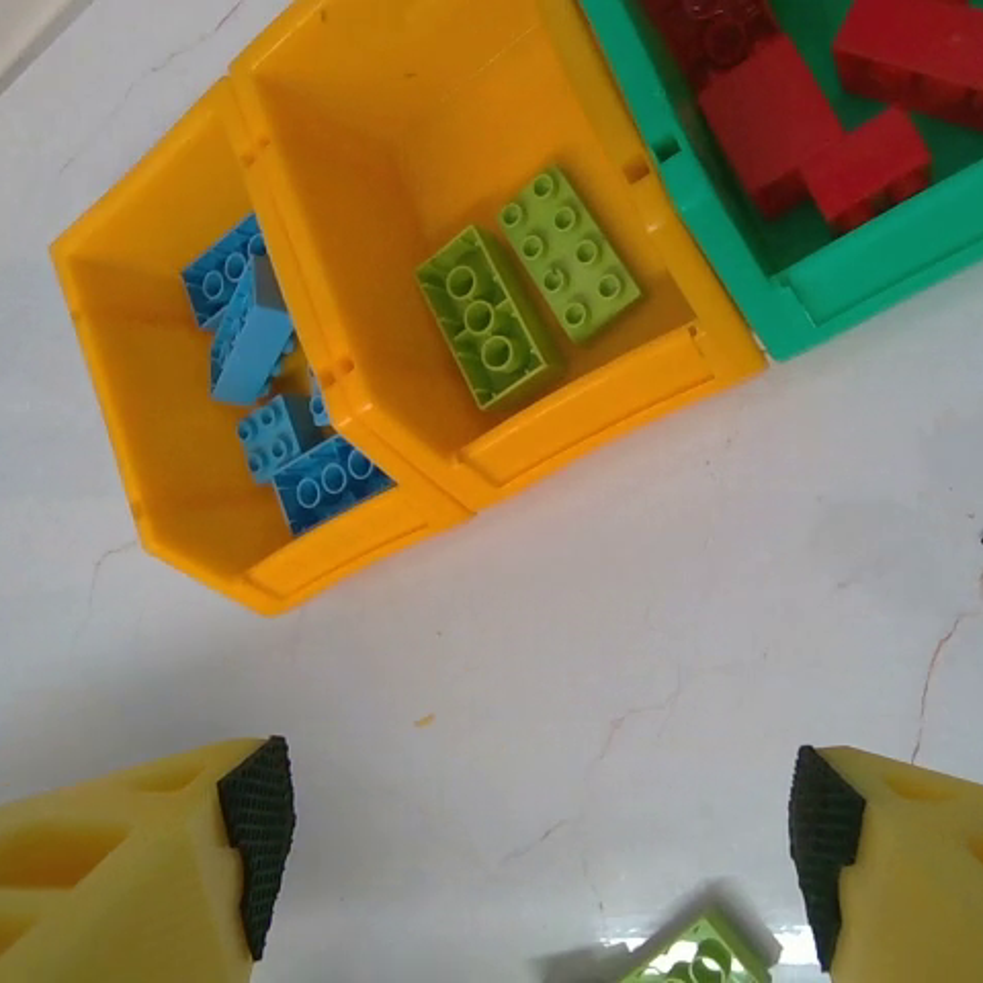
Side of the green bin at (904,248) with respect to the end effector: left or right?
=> Right, no doubt.
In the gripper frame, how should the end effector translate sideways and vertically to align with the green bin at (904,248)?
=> Move the gripper 0.101 metres right and 0.033 metres up.
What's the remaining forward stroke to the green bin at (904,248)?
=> About 0.161 metres, forward only.
